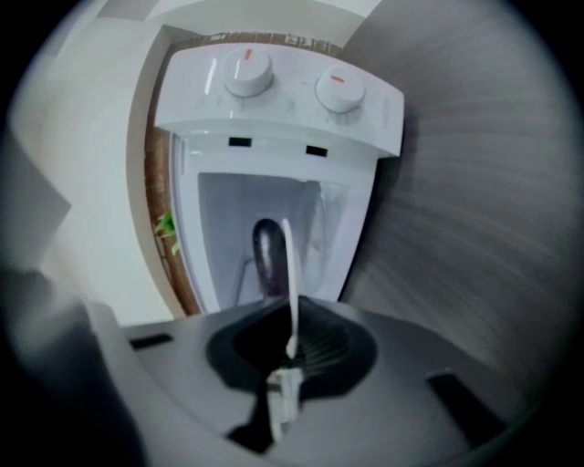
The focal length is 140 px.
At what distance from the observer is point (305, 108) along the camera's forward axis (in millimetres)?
86

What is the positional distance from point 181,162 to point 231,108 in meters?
0.078

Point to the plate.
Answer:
(290, 275)

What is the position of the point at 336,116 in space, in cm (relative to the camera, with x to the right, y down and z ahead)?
(3.5, -9.5, 9.2)

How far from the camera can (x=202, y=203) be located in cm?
13.3

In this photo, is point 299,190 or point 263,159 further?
point 299,190

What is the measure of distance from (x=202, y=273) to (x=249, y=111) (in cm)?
18.9

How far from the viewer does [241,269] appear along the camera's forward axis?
0.378m

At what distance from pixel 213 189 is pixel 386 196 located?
0.225 metres

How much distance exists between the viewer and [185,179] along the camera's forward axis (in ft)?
0.377

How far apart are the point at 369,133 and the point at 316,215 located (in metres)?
0.174

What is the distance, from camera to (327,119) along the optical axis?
0.092 m

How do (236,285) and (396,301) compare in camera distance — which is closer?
(396,301)

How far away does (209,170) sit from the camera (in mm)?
118

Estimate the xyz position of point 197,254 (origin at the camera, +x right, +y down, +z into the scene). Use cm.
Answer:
(-12.1, 3.0, 14.9)

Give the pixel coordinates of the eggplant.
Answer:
(266, 254)

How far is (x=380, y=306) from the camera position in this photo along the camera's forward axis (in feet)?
0.475

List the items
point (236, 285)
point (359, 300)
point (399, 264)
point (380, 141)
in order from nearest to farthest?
1. point (380, 141)
2. point (399, 264)
3. point (359, 300)
4. point (236, 285)

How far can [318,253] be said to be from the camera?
0.247m
